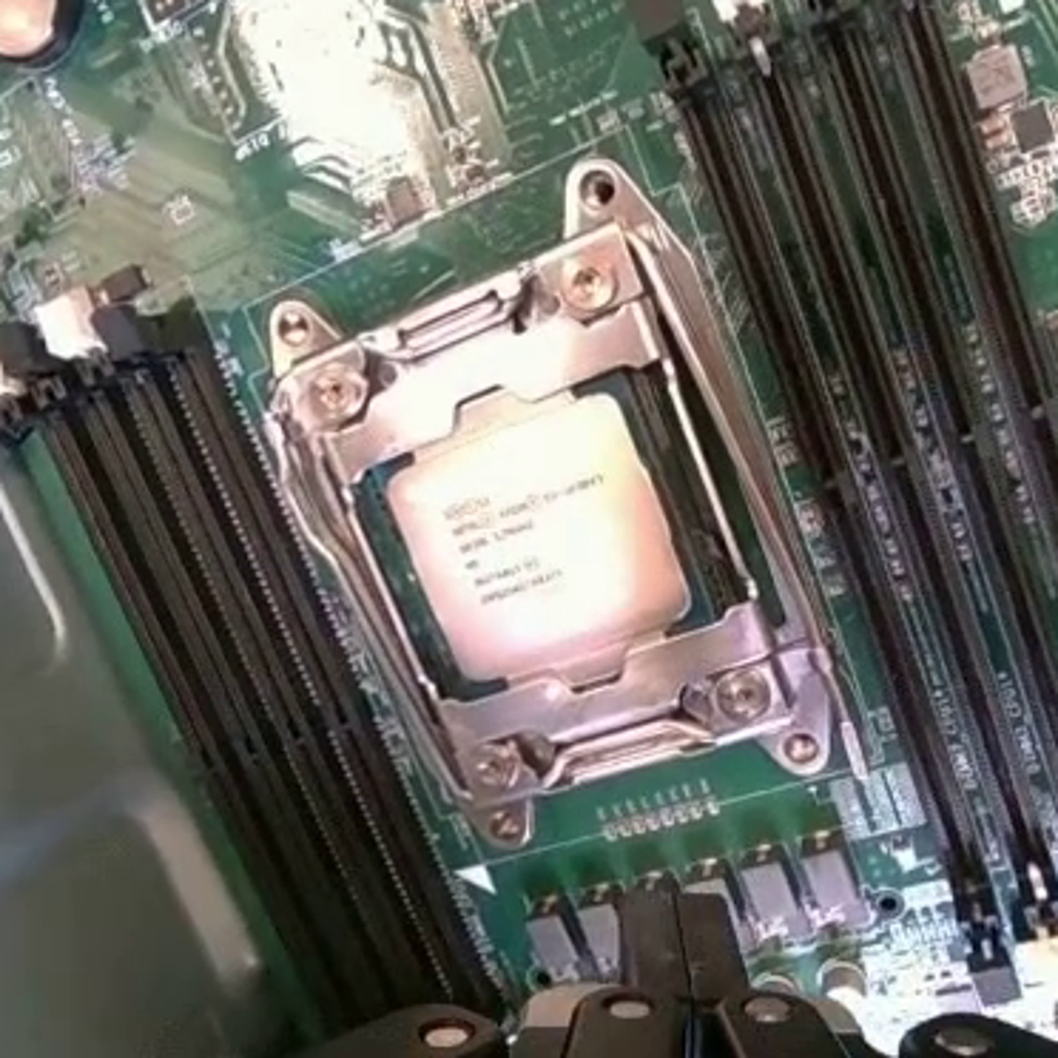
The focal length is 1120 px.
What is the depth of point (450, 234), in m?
0.179
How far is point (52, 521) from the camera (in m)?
0.210
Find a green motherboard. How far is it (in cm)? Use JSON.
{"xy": [339, 123], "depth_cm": 17.8}
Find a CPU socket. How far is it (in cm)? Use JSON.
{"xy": [536, 493], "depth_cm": 17.9}
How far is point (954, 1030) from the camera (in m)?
0.103
